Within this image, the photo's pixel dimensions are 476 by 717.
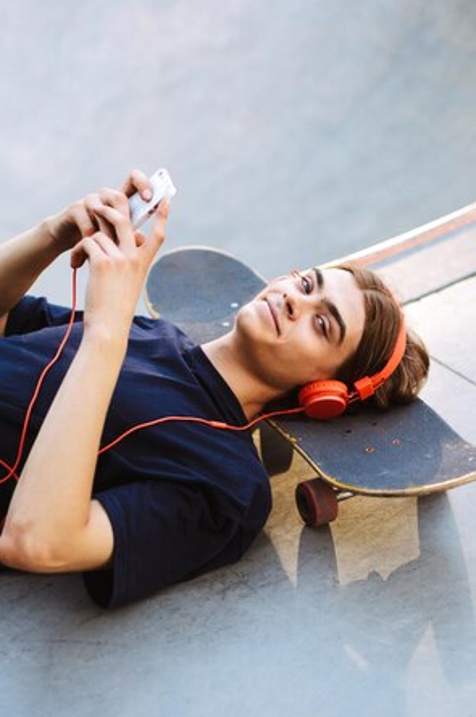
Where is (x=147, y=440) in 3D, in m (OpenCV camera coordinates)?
(-0.19, 0.17, 2.38)

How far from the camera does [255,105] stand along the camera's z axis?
658 centimetres

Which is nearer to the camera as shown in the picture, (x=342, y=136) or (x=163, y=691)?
(x=163, y=691)

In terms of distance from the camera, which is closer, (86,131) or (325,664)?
(325,664)

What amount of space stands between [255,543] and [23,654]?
1.96 feet

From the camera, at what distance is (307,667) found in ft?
7.65

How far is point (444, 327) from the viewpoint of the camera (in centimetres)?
351

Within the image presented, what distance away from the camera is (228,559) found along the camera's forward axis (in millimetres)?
2531

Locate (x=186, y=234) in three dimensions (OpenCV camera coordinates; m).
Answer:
(-0.27, -0.65, 5.80)

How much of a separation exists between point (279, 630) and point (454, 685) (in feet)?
1.25

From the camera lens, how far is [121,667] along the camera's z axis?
2320 millimetres

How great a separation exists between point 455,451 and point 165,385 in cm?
70

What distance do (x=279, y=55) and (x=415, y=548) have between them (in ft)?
15.7

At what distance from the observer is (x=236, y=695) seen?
227cm

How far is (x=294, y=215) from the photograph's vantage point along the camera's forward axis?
5.88 m

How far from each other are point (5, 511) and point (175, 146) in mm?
4256

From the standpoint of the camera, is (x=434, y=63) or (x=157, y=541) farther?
(x=434, y=63)

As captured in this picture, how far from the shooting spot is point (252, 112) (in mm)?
6549

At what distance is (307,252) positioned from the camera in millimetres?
5676

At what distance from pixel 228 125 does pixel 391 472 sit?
4276 millimetres

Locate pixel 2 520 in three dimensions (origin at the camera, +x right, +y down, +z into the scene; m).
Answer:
(-0.50, 0.35, 2.40)
